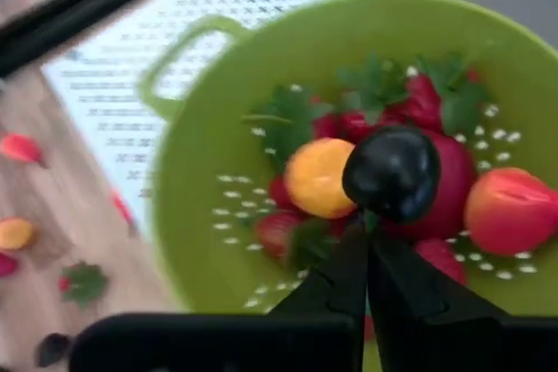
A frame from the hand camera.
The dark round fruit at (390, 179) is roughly 1.0 in across.
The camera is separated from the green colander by 5.1 in.
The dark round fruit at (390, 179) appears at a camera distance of 3.9 in.
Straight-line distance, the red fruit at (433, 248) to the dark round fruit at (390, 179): 1.6 in.
